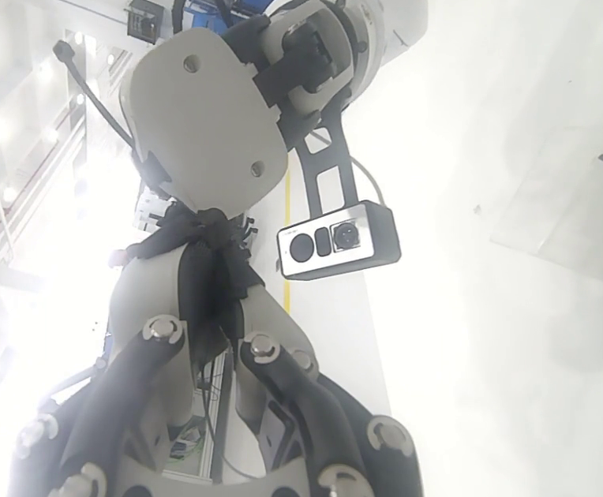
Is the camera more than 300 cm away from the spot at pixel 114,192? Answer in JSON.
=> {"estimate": true}
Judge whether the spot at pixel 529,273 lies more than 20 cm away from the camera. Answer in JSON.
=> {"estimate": true}
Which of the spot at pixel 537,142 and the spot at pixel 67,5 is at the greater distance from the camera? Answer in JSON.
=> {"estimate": "spot at pixel 67,5"}
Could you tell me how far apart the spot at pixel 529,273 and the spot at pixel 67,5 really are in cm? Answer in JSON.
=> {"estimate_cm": 643.6}
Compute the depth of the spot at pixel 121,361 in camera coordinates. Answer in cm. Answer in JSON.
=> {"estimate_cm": 7.7}
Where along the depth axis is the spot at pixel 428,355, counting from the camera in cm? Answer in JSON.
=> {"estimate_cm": 42.3}
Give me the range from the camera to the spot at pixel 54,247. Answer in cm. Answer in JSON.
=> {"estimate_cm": 535.6}
